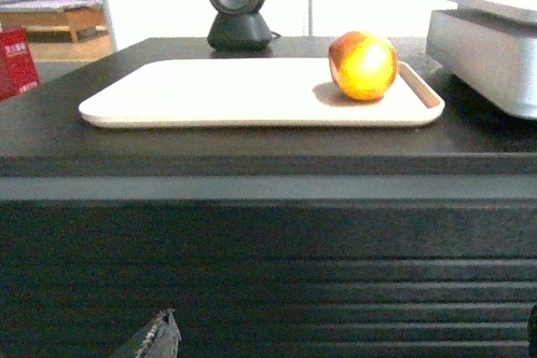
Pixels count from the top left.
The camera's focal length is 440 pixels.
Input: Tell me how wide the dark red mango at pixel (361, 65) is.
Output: 6.0 cm
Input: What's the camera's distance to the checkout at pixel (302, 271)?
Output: 34.4 cm
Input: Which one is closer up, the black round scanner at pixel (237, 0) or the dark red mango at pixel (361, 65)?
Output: The dark red mango
